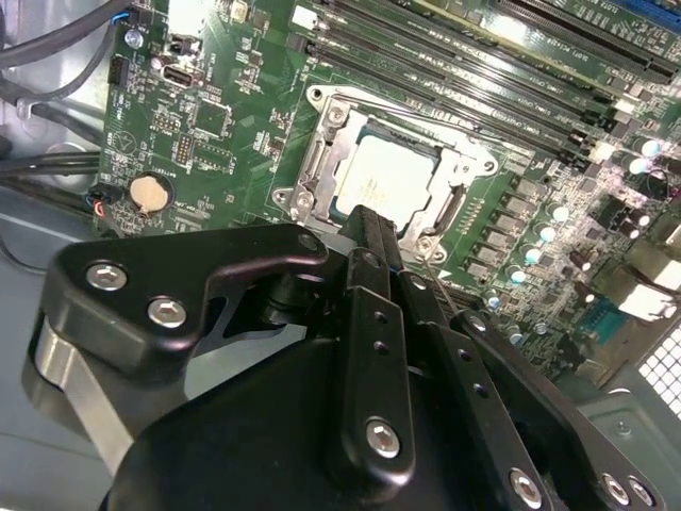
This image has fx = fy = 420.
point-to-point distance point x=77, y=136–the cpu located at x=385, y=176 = 17.5 cm
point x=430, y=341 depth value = 9.8 cm
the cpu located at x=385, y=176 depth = 21.5 cm
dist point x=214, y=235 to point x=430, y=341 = 5.5 cm
